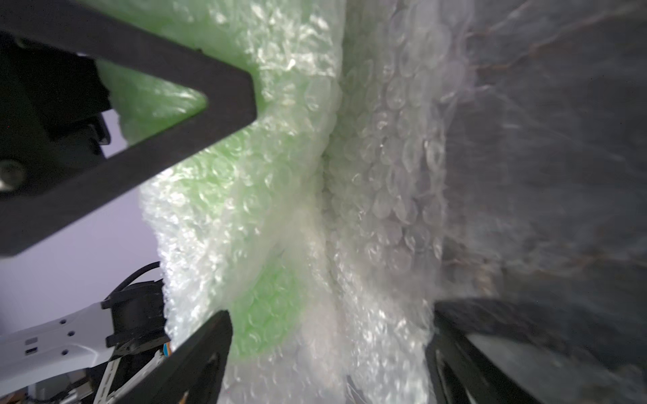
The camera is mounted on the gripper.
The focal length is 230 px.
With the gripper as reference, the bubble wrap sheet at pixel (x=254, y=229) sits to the left.
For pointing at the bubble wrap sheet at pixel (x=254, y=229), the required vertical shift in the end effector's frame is up.
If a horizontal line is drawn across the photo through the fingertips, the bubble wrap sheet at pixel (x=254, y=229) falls above it.
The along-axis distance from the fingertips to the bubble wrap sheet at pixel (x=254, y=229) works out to 1.9 centimeters.
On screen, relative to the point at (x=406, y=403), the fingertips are higher.
